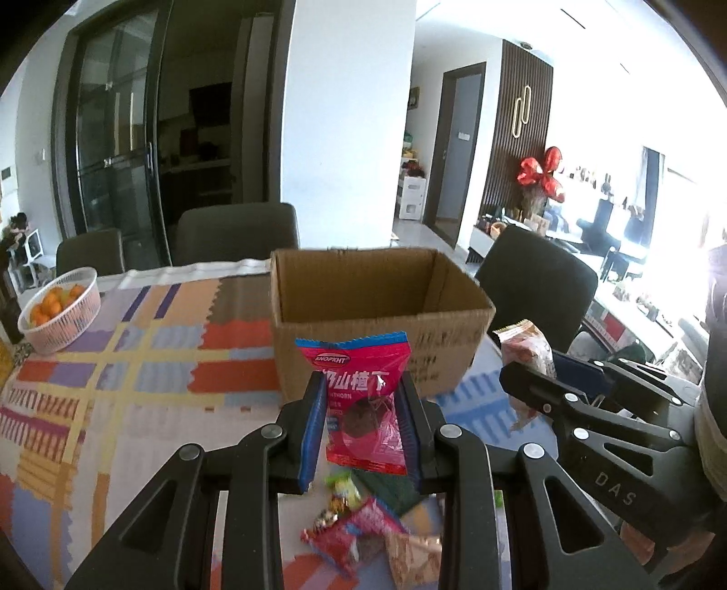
Of the spot at pixel (x=530, y=156) and the spot at pixel (x=441, y=424), the camera is farther from the spot at pixel (x=530, y=156).
Of the spot at pixel (x=178, y=205) and the spot at pixel (x=493, y=182), the more distant from the viewpoint is the spot at pixel (x=178, y=205).
In this image, the depth of the spot at pixel (x=305, y=540) is roughly 0.6 feet.
A straight line from the spot at pixel (x=178, y=205) to the spot at pixel (x=491, y=119) would be 11.5 feet long.
Measured in 3D, the distance from the spot at pixel (x=530, y=156) to the spot at pixel (x=441, y=424) is 9.6 feet.
The distance of the spot at pixel (x=308, y=320) from the spot at pixel (x=493, y=182) is about 8.2 feet.
